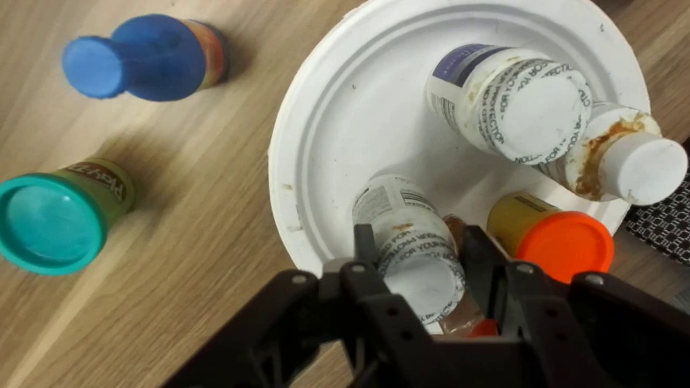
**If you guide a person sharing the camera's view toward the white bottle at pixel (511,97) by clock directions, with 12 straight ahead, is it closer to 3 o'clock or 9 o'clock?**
3 o'clock

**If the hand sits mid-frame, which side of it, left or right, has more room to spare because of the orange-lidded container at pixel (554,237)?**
left

